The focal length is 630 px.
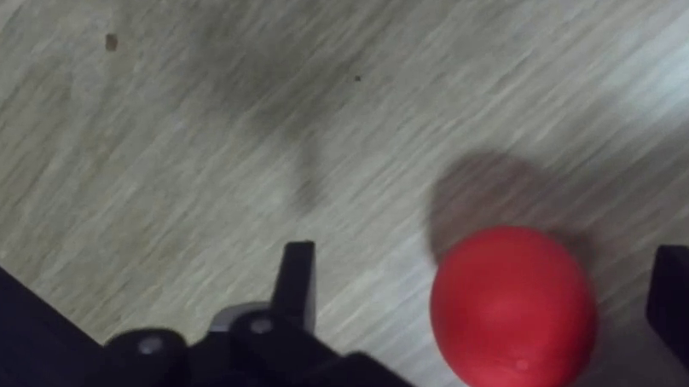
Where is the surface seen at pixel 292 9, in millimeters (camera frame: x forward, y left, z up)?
(154, 13, 45)

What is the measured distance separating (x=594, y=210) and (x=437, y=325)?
53 millimetres

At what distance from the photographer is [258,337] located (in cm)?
11.2

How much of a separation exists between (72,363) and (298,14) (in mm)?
1144

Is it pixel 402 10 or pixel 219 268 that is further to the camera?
pixel 219 268

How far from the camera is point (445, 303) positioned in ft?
0.480

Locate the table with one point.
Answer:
[192,119]

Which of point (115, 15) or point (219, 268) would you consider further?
point (219, 268)

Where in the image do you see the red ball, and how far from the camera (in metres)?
(515, 314), 0.135 metres

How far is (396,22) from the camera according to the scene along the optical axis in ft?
0.496

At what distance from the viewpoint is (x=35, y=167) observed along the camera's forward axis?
0.595 ft

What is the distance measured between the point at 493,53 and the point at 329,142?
47 mm

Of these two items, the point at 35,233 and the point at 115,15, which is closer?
the point at 115,15

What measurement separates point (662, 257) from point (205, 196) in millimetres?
120

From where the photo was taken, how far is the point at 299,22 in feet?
0.508

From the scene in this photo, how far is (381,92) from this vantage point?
15.8cm

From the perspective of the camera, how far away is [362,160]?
0.542 feet

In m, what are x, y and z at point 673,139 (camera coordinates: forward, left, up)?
(0.151, -0.081, 0.013)

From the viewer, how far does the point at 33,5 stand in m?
0.164
